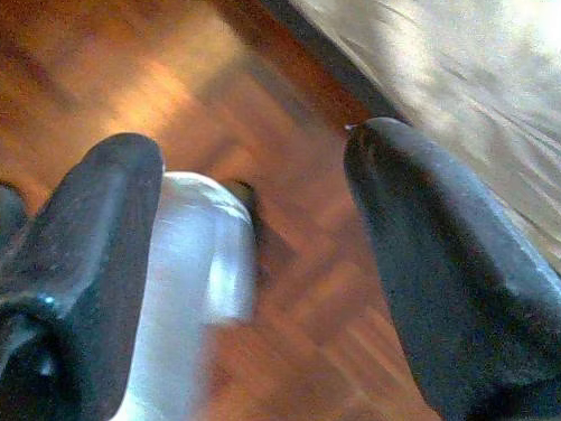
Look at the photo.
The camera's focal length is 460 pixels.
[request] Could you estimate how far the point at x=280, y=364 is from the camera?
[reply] 0.726 m
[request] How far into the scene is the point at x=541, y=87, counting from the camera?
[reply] 0.307 m
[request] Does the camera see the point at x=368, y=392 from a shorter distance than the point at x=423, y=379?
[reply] no
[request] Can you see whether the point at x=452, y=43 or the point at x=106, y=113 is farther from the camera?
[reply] the point at x=106, y=113
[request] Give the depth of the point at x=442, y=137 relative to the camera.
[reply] 0.425 m
